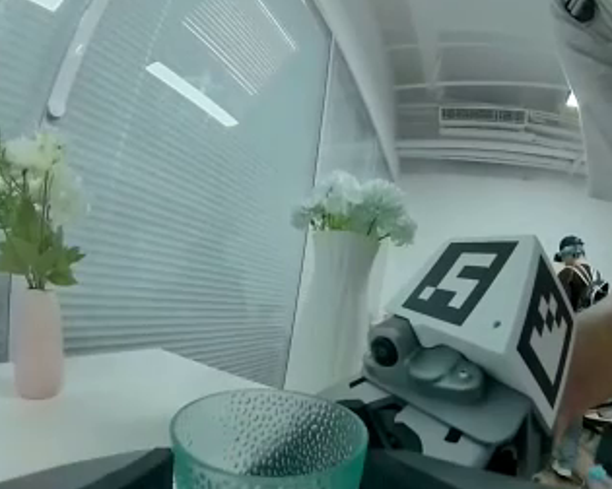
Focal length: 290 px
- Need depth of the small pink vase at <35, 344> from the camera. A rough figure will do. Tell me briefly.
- The depth of the small pink vase at <35, 344> is 23 centimetres.
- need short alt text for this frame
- Wrist-camera view of a green textured cup in front of a white table, with vases of pale flowers and a device with black-and-white markers nearby.
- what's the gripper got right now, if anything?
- It appears to be holding a teal-green, textured glass cup between its dark fingers.
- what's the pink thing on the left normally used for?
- Holding flowers
